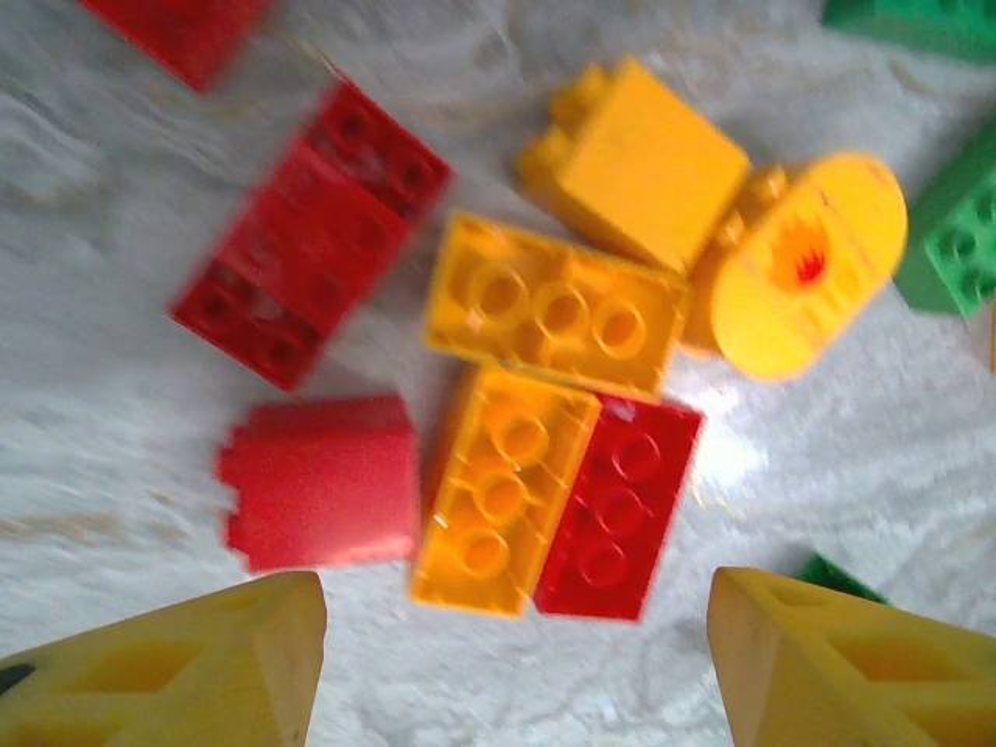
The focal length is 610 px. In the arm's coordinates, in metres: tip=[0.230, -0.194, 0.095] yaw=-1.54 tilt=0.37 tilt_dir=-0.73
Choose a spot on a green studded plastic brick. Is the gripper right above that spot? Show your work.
Green studded plastic brick: pixel (945, 276)
Spot straight below the gripper: (449, 472)
Gap right in the image ~ 0.150 m
Gap up in the image ~ 0.045 m
Image right, in the arm's axes = (cos(yaw), sin(yaw)) = (cos(-1.54), sin(-1.54)) = (0.031, -1.000)
Image up, in the arm's axes = (-sin(yaw), cos(yaw)) = (1.000, 0.031)
Move = gap right * image right + gap up * image up = 0.150 * (0.031, -1.000) + 0.045 * (1.000, 0.031) = (0.050, -0.149) m
Goal = tip + move = (0.230, -0.194) + (0.050, -0.149) = (0.280, -0.343) m
Distance to move = sqrt(0.050**2 + (-0.149)**2) = 0.157 m
Lined up (within 0.02 m)? 0.157 >= 0.02, so no
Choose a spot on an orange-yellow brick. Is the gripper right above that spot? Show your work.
Orange-yellow brick: pixel (517, 431)
Spot straight below the gripper: (449, 472)
Gap right in the image ~ 0.018 m
Gap up in the image ~ 0.008 m
Image right, in the arm's axes = (cos(yaw), sin(yaw)) = (cos(-1.54), sin(-1.54)) = (0.031, -1.000)
Image up, in the arm's axes = (-sin(yaw), cos(yaw)) = (1.000, 0.031)
Move = gap right * image right + gap up * image up = 0.018 * (0.031, -1.000) + 0.008 * (1.000, 0.031) = (0.009, -0.018) m
Goal = tip + move = (0.230, -0.194) + (0.009, -0.018) = (0.239, -0.212) m
Distance to move = sqrt(0.009**2 + (-0.018)**2) = 0.02012 m
Lined up (within 0.02 m)? 0.02012 >= 0.02, so no
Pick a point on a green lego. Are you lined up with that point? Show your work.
Green lego: pixel (820, 571)
Spot straight below the gripper: (449, 472)
Gap right in the image ~ 0.133 m
Gap up in the image ~ -0.057 m
Image right, in the arm's axes = (cos(yaw), sin(yaw)) = (cos(-1.54), sin(-1.54)) = (0.031, -1.000)
Image up, in the arm's axes = (-sin(yaw), cos(yaw)) = (1.000, 0.031)
Move = gap right * image right + gap up * image up = 0.133 * (0.031, -1.000) + (-0.057) * (1.000, 0.031) = (-0.053, -0.135) m
Goal = tip + move = (0.230, -0.194) + (-0.053, -0.135) = (0.177, -0.329) m
Distance to move = sqrt((-0.053)**2 + (-0.135)**2) = 0.145 m
Lined up (within 0.02 m)? 0.145 >= 0.02, so no
